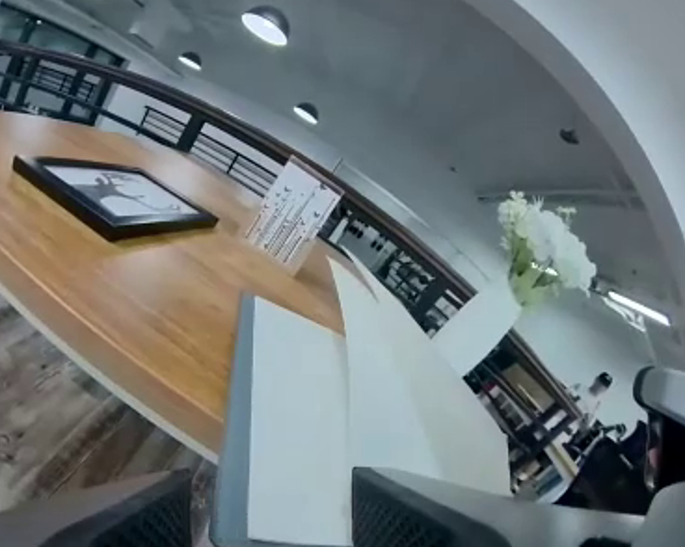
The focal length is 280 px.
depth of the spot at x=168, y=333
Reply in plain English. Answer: 13 cm or so.
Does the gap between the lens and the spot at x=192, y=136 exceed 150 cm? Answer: nope
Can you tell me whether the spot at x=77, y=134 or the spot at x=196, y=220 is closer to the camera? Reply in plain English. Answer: Looks like the spot at x=196, y=220.
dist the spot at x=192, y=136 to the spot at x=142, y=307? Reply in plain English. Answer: roughly 128 cm
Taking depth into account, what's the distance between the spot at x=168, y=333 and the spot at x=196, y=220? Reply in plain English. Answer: 21 cm
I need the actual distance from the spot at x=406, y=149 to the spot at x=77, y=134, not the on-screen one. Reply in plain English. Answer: Roughly 604 cm.
